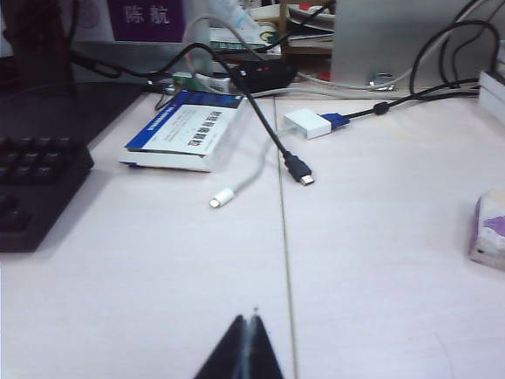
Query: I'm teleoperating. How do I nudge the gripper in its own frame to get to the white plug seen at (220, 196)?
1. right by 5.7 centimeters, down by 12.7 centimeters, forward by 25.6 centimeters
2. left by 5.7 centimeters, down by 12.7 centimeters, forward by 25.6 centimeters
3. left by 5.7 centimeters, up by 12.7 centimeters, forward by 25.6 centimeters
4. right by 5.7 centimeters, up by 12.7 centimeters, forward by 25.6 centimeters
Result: 2. left by 5.7 centimeters, down by 12.7 centimeters, forward by 25.6 centimeters
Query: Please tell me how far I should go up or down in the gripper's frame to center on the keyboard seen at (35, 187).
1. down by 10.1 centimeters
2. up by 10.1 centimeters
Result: 1. down by 10.1 centimeters
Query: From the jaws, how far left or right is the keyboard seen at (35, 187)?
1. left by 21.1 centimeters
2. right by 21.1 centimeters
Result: 1. left by 21.1 centimeters
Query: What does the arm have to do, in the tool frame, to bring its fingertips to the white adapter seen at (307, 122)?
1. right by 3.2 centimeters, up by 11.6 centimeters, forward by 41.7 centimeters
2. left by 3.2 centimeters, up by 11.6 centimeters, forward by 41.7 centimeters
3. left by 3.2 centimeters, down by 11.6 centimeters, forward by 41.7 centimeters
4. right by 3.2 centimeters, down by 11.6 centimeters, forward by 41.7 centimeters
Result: 4. right by 3.2 centimeters, down by 11.6 centimeters, forward by 41.7 centimeters
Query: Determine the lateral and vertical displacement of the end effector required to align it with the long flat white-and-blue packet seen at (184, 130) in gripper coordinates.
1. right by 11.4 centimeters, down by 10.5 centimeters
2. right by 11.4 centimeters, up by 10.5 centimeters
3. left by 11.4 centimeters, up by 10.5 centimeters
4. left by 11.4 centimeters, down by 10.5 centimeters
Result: 4. left by 11.4 centimeters, down by 10.5 centimeters
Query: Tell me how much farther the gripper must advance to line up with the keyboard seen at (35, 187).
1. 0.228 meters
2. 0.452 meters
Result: 1. 0.228 meters
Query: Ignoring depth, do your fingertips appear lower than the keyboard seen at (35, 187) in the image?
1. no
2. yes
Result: 2. yes
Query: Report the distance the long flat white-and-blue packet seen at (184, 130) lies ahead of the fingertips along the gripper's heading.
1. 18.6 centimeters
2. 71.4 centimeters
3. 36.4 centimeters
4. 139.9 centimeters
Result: 3. 36.4 centimeters
